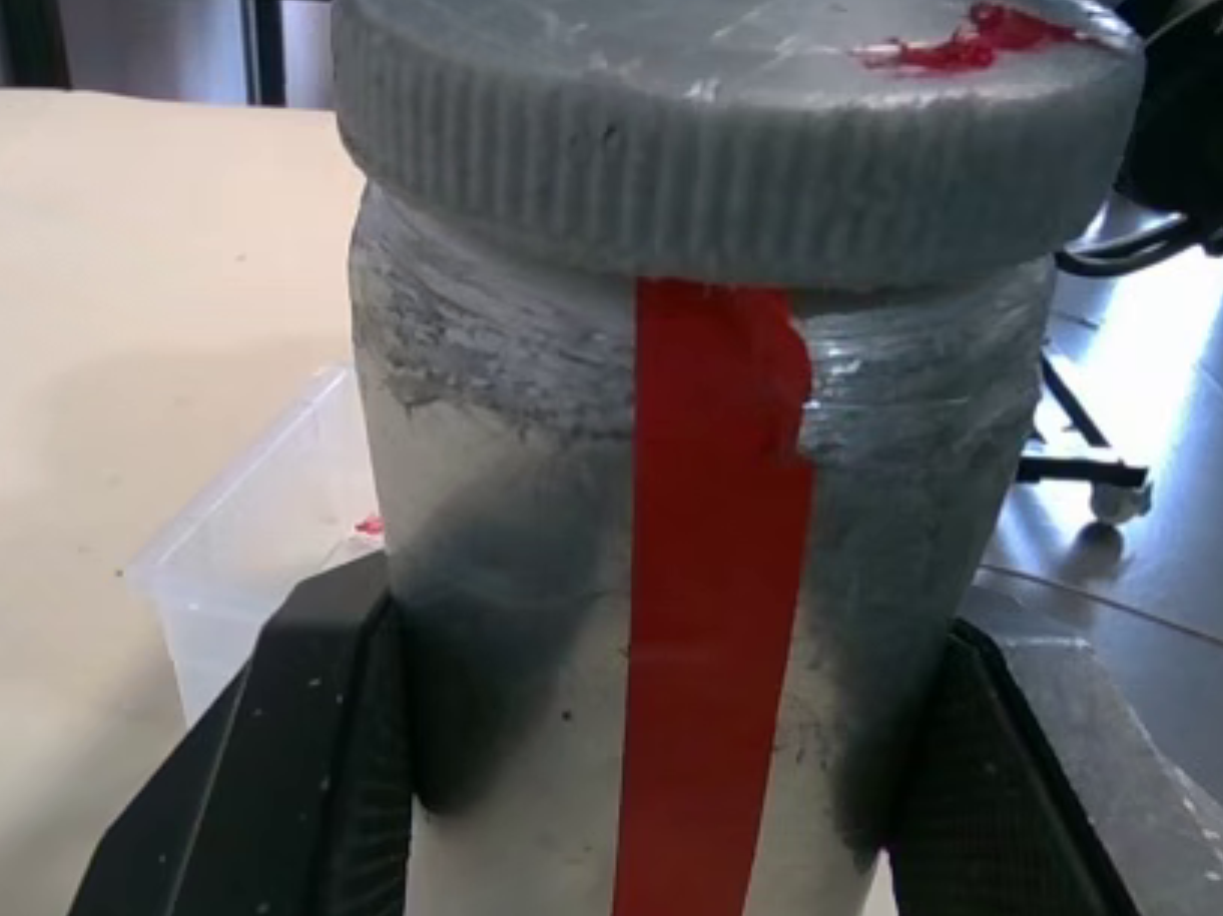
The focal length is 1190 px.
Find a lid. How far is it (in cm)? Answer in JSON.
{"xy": [650, 94], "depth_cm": 5.7}
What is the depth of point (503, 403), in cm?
6.6
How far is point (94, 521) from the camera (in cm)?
30.8
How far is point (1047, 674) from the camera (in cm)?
7.4
